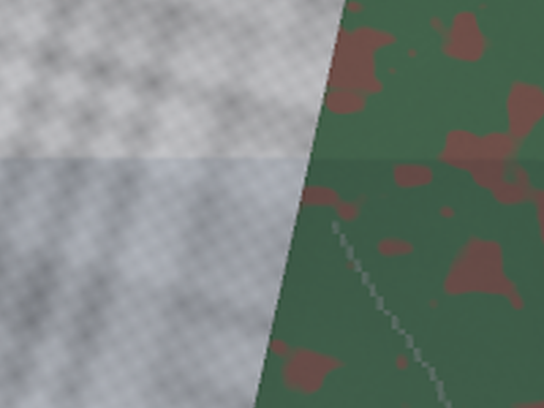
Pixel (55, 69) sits 114 mm from the camera.
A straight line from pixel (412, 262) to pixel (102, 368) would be 33 mm long.
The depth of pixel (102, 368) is 104 mm.
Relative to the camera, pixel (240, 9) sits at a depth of 120 mm.
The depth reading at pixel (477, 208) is 118 mm.
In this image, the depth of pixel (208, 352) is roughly 107 mm.
